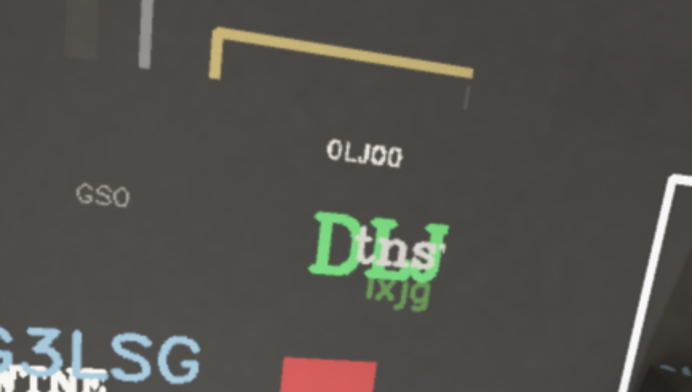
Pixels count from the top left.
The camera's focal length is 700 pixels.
- estimated 3D distance, point [612, 60] to point [315, 190]: 3 inches
- point [462, 79] range from camera: 7 inches
- 3D dist point [464, 389] to point [462, 79]: 3 inches
- sensor-to-point [454, 391] distance: 8 inches
- point [388, 226] camera depth: 7 inches
- camera-to-point [612, 60] distance: 7 inches
